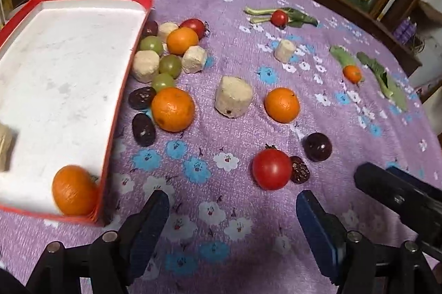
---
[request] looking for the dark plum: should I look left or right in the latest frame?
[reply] Right.
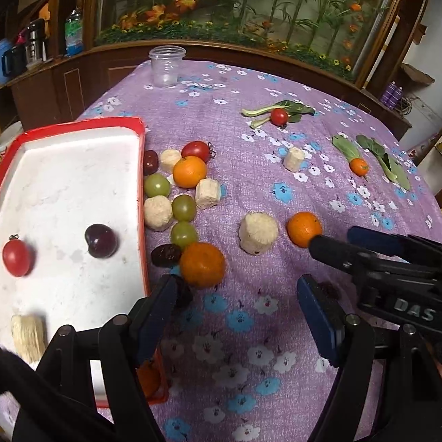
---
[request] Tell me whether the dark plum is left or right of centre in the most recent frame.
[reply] Left.
